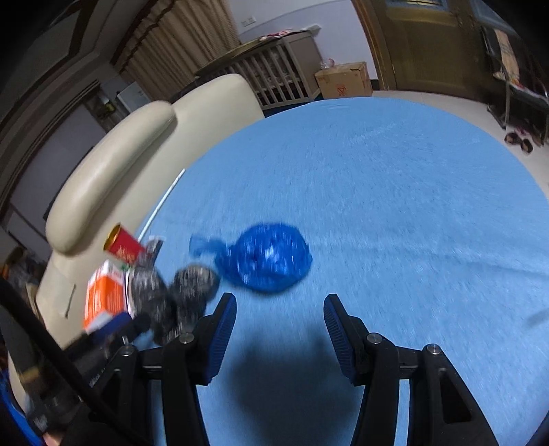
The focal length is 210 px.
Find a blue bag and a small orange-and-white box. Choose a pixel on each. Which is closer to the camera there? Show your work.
Blue bag: at (269, 257), depth ≈ 17.5 cm
Small orange-and-white box: at (105, 301), depth ≈ 24.9 cm
Depths: 17.5 < 24.9
Answer: blue bag
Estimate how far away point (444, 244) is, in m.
0.159
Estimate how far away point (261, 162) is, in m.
0.371
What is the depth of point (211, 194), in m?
0.383
